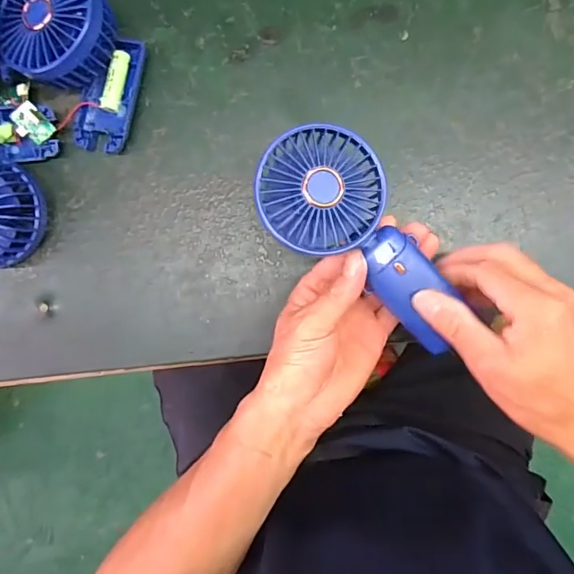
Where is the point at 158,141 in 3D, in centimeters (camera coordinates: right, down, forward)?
(-10.8, -12.4, 39.3)

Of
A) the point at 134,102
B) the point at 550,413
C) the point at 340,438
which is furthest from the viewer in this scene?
the point at 340,438

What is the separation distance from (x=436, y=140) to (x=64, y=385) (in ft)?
3.26

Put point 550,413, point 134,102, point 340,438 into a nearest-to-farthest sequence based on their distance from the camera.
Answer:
point 550,413
point 134,102
point 340,438

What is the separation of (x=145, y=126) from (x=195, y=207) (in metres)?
0.08

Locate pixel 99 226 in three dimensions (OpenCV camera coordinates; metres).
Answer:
(-0.154, -0.051, 0.391)

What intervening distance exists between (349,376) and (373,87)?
0.24m

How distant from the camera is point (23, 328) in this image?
1.266 feet

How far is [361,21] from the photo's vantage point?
392mm

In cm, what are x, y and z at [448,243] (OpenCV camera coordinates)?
(13.5, -3.8, 39.0)

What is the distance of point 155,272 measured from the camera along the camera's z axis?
1.288 feet

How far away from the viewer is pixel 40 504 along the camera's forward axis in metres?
1.12

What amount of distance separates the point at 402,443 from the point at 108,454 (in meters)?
0.88

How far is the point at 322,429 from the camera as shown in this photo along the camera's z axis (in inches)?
13.74

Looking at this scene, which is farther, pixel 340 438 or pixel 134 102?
pixel 340 438

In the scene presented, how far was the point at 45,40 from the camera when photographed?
1.140 ft

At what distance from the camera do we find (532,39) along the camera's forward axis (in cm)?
38.5

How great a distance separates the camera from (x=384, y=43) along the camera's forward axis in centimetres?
39.1

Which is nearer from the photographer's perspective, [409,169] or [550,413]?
[550,413]

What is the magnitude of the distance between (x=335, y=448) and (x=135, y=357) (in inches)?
8.19

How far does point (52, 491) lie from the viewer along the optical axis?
112.0 centimetres

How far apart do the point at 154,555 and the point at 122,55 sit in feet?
1.26

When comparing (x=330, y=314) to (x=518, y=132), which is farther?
(x=518, y=132)
